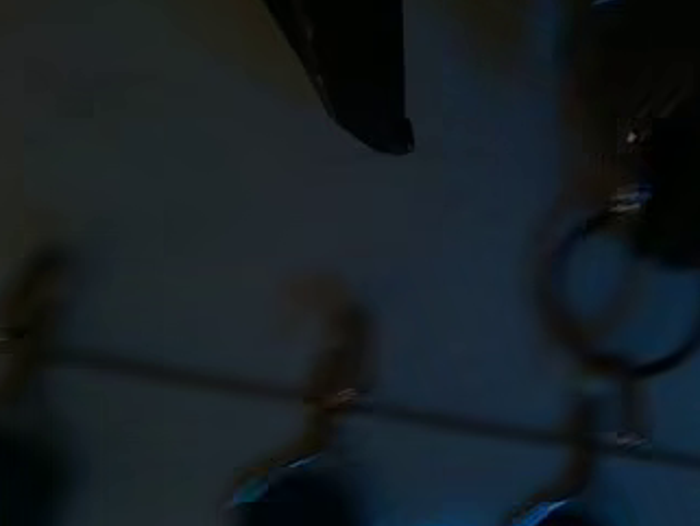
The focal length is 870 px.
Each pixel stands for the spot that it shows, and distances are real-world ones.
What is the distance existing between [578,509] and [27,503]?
8.2 centimetres

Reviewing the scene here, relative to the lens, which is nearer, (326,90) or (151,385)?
(326,90)

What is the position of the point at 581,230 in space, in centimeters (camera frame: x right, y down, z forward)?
(3.8, -0.5, 13.9)

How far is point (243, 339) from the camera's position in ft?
0.428

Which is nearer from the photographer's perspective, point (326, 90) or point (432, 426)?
point (326, 90)

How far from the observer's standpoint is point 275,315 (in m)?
0.131

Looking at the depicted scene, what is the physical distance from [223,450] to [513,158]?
6.3cm

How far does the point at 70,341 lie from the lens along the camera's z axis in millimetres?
126

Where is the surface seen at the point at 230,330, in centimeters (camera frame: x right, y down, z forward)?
(-1.7, 1.0, 13.0)

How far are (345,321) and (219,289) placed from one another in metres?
0.019

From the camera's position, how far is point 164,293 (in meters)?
0.129

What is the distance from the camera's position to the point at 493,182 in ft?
0.449

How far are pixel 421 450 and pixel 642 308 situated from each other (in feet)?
0.143

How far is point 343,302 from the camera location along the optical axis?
0.133 m

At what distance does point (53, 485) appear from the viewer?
12.4cm

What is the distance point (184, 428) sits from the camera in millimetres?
128

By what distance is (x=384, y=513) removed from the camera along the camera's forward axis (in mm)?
132

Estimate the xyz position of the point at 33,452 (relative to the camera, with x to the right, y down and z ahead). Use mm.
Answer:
(-43, 26, 123)

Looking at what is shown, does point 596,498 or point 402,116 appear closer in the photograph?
point 402,116

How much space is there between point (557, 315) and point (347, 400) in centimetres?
3.6
